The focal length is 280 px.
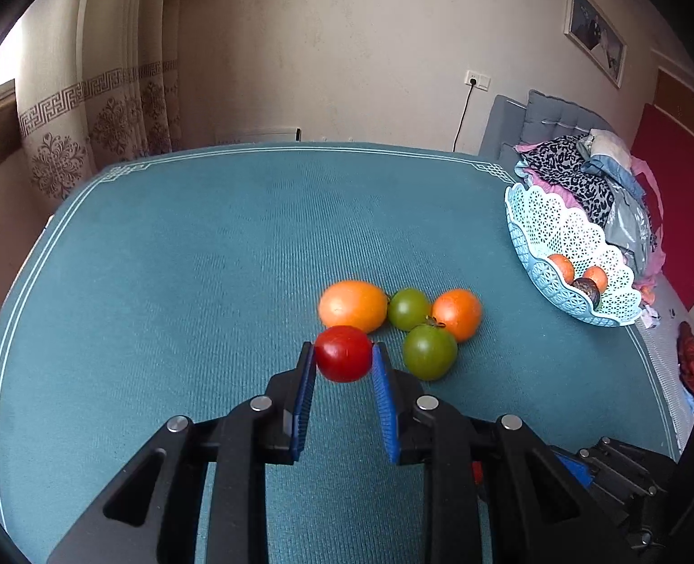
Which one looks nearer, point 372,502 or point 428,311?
point 372,502

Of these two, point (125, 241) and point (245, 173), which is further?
point (245, 173)

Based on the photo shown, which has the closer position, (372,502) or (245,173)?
(372,502)

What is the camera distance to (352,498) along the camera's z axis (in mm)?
114

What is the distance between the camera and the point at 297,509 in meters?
0.11

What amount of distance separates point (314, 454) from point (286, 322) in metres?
0.09

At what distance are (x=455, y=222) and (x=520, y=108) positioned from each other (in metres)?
1.60

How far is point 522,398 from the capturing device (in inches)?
6.45

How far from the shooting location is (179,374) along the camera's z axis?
0.14 metres

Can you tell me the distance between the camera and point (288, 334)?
178 millimetres

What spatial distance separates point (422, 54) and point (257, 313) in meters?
1.51

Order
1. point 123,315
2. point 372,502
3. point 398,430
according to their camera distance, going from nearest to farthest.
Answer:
point 398,430, point 372,502, point 123,315

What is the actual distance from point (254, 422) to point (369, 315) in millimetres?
109

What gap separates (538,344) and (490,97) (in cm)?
170.7

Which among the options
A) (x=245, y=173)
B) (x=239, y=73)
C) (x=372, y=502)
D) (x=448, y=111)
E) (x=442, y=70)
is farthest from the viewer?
(x=448, y=111)

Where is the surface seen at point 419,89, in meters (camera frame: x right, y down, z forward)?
(0.387, -1.007, 1.175)

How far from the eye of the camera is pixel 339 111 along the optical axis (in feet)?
3.93

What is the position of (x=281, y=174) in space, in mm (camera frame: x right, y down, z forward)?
(-80, -133, 321)

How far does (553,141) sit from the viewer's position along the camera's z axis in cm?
115.6

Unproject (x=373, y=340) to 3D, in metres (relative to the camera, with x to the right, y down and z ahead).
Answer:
(0.018, 0.039, 0.185)

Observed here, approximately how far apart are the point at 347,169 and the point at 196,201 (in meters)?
0.20

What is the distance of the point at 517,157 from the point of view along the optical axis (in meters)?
1.27

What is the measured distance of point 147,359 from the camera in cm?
14.3
